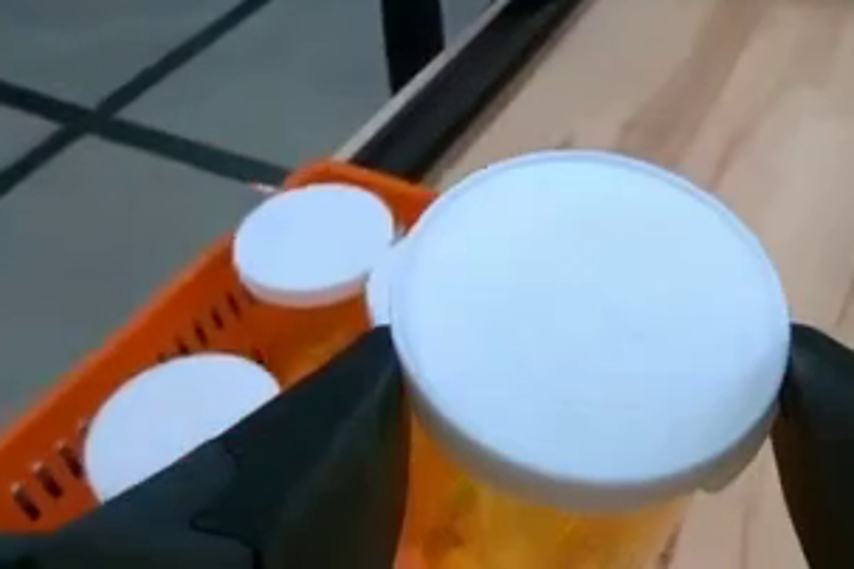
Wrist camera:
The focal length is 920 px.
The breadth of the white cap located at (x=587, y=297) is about 4.2 centimetres.
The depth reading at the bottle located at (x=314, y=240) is 25.1 centimetres.
